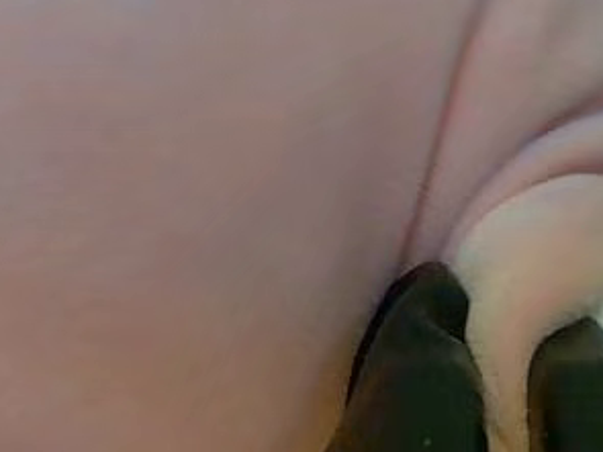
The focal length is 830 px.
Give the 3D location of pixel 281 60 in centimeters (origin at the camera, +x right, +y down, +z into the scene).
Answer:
(-0.2, -1.9, 9.7)

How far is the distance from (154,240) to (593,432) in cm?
4.7

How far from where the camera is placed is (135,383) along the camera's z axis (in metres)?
0.086

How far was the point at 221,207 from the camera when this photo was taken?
0.297 ft

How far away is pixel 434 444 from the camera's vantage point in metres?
0.064

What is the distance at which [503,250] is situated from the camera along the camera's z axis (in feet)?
0.295

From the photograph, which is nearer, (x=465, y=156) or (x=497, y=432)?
(x=497, y=432)

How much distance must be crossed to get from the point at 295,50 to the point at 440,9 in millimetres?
21

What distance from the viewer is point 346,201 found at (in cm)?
9.7

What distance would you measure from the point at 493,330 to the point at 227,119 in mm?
37

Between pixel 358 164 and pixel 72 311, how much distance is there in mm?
35

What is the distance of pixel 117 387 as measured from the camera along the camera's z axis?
0.280 ft

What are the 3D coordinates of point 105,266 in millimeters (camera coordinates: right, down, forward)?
(-19, 4, 86)

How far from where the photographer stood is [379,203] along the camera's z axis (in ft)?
0.326

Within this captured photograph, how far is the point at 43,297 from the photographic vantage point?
8.6cm

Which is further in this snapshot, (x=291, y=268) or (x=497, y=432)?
(x=291, y=268)

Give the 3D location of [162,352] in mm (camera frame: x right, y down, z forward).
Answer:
(-14, 13, 87)

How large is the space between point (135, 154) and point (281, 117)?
0.016 m

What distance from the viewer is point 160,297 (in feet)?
0.286

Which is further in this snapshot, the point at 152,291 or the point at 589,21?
the point at 589,21

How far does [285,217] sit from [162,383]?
0.022 metres
